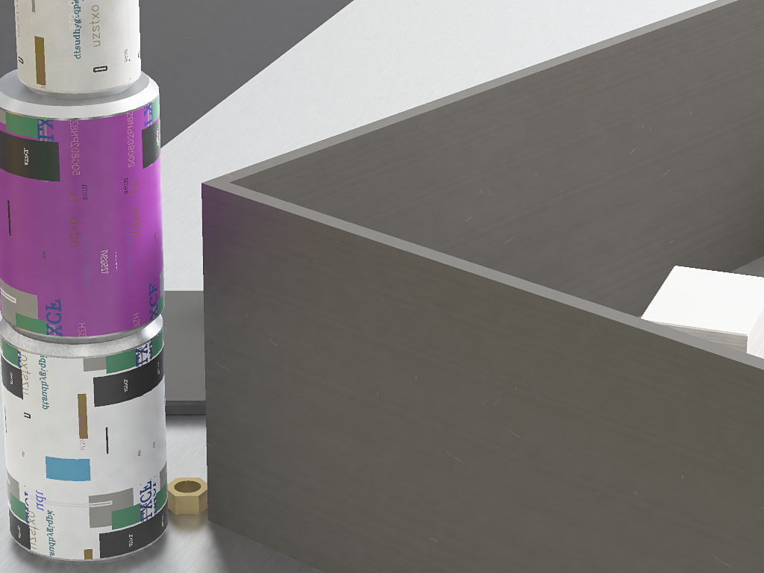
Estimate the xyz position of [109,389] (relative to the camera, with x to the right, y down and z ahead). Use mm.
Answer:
(-121, 46, 1128)

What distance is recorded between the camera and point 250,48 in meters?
3.974

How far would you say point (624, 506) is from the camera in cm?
102.3

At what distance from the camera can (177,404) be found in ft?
4.286

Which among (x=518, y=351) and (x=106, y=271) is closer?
(x=518, y=351)

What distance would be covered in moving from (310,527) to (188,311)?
28.7cm

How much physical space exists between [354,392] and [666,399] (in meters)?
0.171

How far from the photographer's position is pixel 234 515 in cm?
118.9

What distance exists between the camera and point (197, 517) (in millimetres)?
1206

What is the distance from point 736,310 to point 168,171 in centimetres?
50.9

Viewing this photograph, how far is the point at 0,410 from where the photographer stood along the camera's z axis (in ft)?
4.310

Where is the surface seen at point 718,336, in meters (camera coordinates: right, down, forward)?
(0.164, 0.024, 1.238)

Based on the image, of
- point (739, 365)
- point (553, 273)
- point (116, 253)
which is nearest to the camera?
point (739, 365)

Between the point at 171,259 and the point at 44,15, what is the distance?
1.474 ft

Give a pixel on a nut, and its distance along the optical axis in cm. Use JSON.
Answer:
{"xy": [187, 495], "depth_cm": 120.5}

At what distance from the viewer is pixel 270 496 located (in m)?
1.168

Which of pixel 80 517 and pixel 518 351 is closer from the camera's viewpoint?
pixel 518 351

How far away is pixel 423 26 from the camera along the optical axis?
1.959 m
